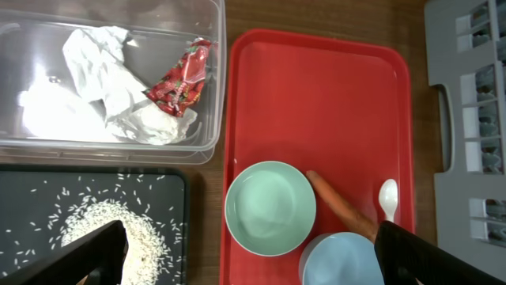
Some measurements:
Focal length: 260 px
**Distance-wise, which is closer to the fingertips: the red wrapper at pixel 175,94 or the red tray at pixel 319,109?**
the red wrapper

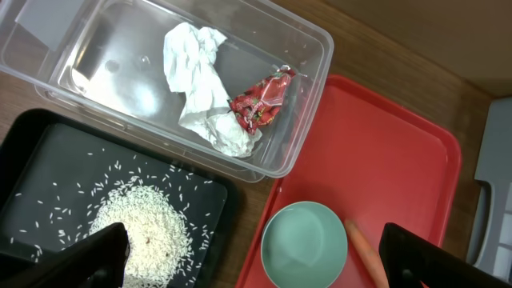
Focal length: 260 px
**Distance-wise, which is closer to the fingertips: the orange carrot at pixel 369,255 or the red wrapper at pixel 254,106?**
the red wrapper

